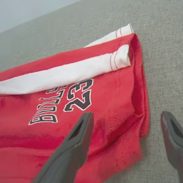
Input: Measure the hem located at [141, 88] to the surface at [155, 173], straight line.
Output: 64 millimeters
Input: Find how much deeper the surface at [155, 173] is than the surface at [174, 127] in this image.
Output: 20 millimeters
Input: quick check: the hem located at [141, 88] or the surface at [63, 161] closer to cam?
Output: The surface at [63, 161]
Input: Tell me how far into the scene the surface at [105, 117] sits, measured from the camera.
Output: 118 millimeters
